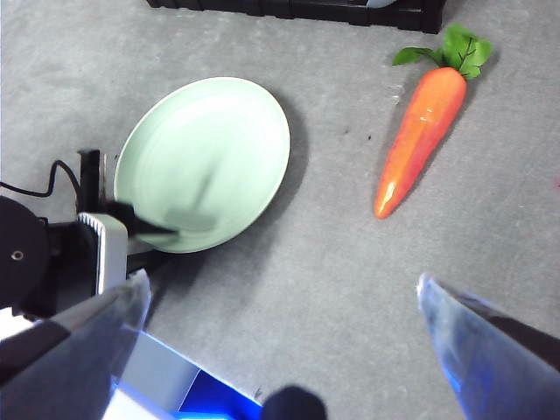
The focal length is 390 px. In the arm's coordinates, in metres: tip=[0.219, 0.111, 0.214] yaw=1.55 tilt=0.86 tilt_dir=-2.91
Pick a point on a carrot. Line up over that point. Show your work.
Carrot: at (419, 141)
Where the gripper would land: (357, 353)
Error right in the image ≈ 0.067 m
Error up in the image ≈ 0.161 m
Image right, in the arm's axes = (cos(yaw), sin(yaw)) = (cos(1.55), sin(1.55)) = (0.021, 1.000)
Image up, in the arm's axes = (-sin(yaw), cos(yaw)) = (-1.000, 0.021)
Move = error right · image right + error up · image up = 0.067 · (0.021, 1.000) + 0.161 · (-1.000, 0.021) = (-0.160, 0.070) m
Target = tip + move = (0.219, 0.111) + (-0.160, 0.070) = (0.059, 0.181) m
Distance to move = √((-0.160)² + 0.070²) = 0.175 m
Lined up before moving (within 0.02 m)? 0.175 ≥ 0.02, so no
